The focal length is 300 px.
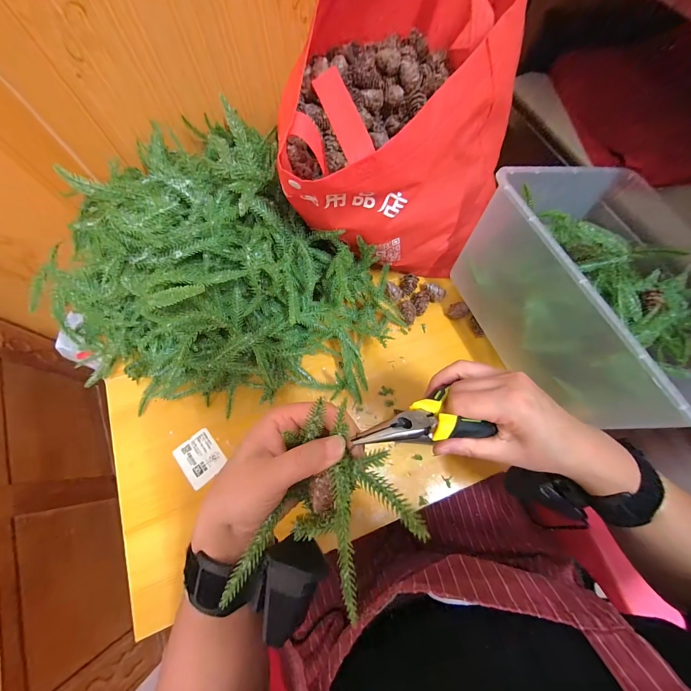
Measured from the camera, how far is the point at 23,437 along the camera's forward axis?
567 mm

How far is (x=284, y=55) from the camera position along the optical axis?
43.4 centimetres

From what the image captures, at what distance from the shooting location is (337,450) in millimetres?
179

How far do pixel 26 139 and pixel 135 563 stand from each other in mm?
569

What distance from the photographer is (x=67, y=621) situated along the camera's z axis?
49.5cm

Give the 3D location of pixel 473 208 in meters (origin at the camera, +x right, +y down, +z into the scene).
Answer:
(0.164, -0.175, 0.385)

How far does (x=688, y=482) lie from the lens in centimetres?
85.1

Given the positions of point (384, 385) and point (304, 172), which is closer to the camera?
point (304, 172)

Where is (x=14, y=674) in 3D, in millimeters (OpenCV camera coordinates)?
(-450, 448, 409)

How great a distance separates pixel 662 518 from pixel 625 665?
11.8 centimetres

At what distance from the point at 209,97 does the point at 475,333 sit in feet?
1.730

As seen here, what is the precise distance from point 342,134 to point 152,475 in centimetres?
42.9

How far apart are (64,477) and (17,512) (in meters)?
0.113

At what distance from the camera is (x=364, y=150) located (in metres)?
0.245

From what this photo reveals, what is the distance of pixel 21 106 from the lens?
382 millimetres

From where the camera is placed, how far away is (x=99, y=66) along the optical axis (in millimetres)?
377

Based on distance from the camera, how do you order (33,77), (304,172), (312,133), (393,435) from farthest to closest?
(33,77)
(304,172)
(312,133)
(393,435)

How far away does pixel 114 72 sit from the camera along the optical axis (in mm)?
386

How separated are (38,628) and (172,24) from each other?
0.870 m

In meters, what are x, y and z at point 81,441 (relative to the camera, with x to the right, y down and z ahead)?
(-0.602, 0.220, 0.686)

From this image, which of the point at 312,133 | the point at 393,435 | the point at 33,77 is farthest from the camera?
the point at 33,77

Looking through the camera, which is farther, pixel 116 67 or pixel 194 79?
pixel 194 79
